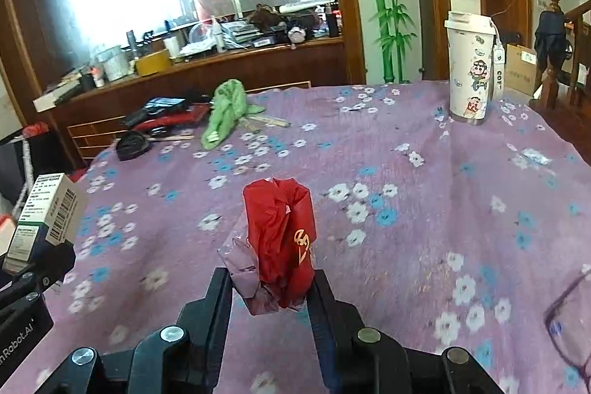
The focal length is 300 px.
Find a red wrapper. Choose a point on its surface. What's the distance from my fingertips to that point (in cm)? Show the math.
Where the fingertips would meet: at (269, 281), depth ≈ 12.9 cm
Red wrapper: at (278, 207), depth ≈ 10.5 cm
Ahead = object depth − fingertip depth = 10.5 − 12.9 = -2.4 cm
Right of the fingertips ≈ 0.3 cm
Down from the fingertips ≈ -3.4 cm
Distance = √(ahead² + right² + down²) = √((-2.4)² + 0.3² + (-3.4)²) = 4.2 cm
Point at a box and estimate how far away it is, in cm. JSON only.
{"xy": [52, 213], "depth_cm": 16.2}
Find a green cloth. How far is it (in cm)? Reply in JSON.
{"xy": [229, 103], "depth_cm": 52.0}
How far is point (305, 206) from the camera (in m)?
0.11
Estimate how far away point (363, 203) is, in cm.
31.6
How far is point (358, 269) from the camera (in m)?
0.25
